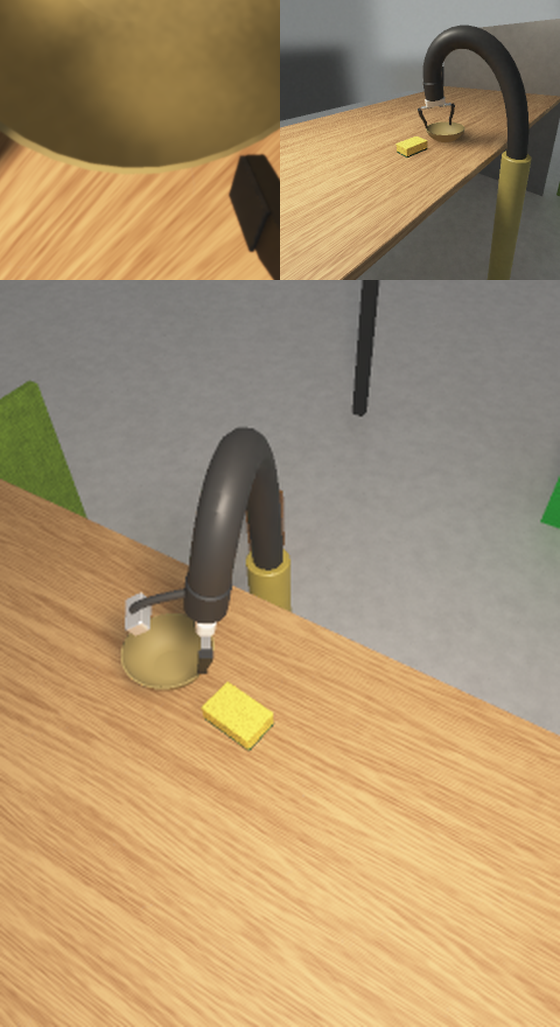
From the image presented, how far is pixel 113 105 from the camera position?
177 mm

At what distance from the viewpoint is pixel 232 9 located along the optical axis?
0.600ft

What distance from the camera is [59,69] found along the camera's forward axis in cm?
17.1

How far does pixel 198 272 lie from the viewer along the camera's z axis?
0.906 ft

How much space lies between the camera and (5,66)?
15.3 centimetres

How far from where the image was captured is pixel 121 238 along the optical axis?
0.813 ft

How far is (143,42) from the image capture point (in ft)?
0.61

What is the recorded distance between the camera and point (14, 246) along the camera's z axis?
23.4 centimetres
